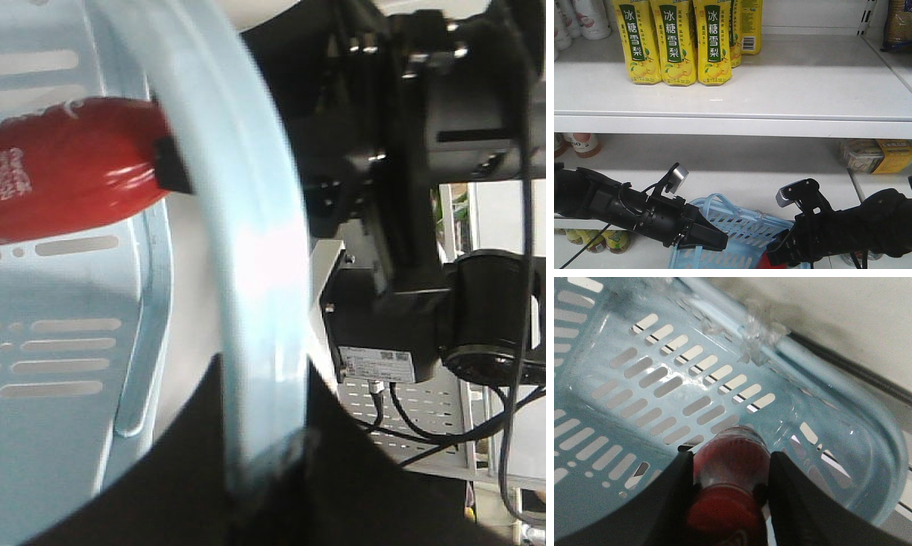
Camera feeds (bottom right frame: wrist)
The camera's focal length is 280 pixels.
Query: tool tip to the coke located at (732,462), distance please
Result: 6 millimetres.
